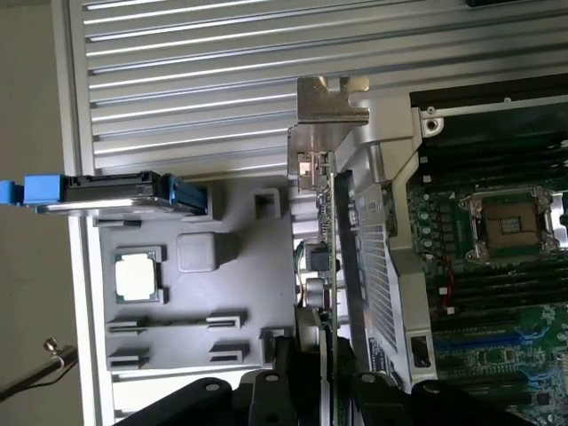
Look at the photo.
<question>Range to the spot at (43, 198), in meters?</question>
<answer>Its depth is about 0.248 m.</answer>
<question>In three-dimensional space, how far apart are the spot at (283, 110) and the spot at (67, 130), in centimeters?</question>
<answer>Around 25.9 cm.</answer>
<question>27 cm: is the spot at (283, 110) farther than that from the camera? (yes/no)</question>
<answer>yes</answer>
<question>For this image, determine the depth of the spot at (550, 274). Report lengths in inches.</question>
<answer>Its depth is about 14.3 in.</answer>
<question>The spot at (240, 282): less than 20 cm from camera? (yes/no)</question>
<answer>no</answer>
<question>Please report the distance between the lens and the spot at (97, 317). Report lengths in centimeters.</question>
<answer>Depth: 40.2 cm.</answer>
